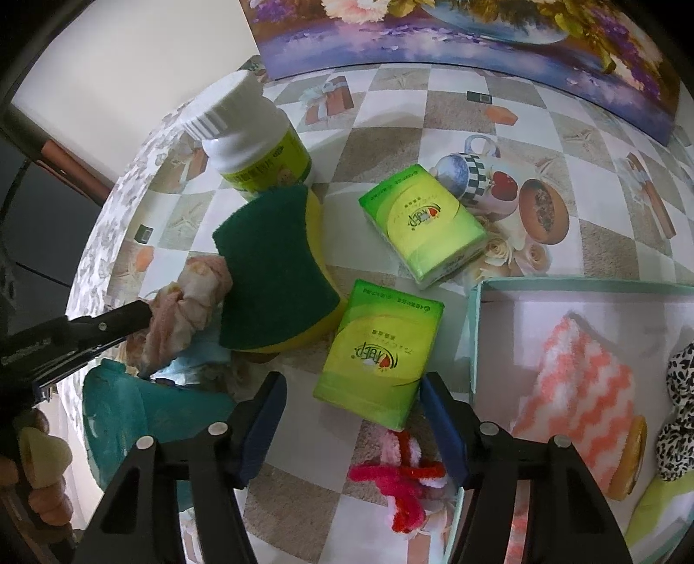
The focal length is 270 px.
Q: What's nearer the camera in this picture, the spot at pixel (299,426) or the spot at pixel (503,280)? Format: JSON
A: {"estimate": "spot at pixel (503,280)"}
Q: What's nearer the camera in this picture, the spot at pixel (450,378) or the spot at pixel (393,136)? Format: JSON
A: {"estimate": "spot at pixel (450,378)"}
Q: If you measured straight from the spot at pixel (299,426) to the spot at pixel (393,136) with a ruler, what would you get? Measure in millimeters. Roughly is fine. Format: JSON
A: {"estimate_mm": 219}
